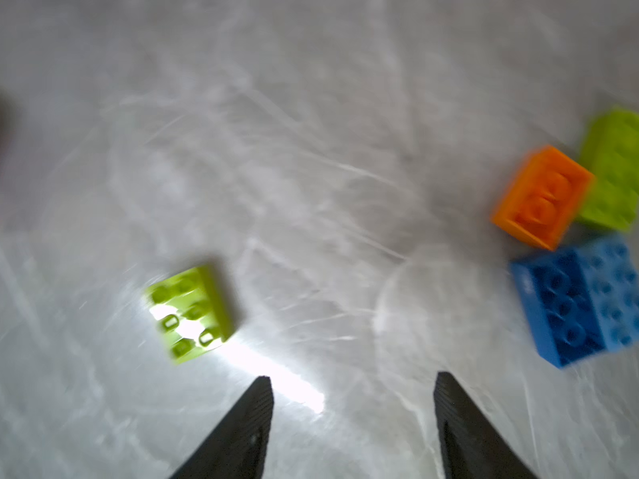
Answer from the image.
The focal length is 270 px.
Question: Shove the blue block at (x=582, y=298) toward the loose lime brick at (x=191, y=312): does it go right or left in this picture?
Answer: Left

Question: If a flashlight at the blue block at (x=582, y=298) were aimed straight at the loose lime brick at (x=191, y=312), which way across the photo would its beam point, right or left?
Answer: Left

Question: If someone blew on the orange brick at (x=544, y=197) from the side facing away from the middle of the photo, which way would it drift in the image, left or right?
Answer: Left

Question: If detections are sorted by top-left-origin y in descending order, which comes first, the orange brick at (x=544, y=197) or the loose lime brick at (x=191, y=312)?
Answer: The loose lime brick

